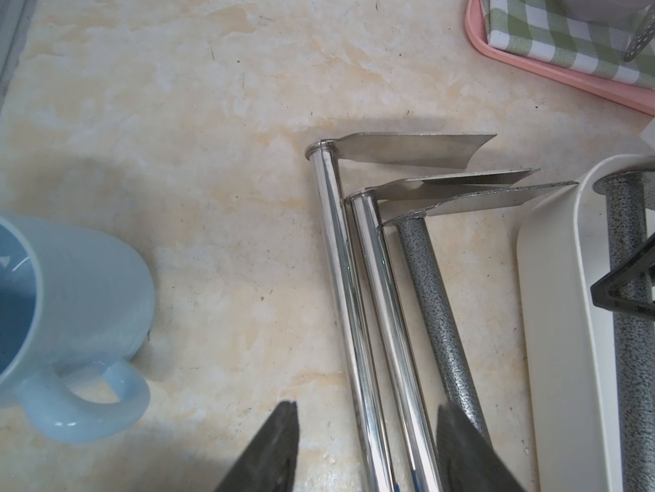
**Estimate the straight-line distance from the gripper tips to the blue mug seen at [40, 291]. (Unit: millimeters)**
Approximately 149 mm

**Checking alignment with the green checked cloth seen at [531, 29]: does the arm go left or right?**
Right

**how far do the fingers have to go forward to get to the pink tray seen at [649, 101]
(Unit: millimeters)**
Approximately 261 mm

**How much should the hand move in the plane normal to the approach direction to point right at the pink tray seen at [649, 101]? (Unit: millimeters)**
Right by 294 mm; up by 66 mm

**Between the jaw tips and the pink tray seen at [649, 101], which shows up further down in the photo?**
The jaw tips

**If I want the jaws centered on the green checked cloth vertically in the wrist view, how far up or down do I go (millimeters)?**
Up by 124 mm

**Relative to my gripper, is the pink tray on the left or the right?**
Right

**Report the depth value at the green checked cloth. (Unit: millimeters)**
Approximately 285 mm

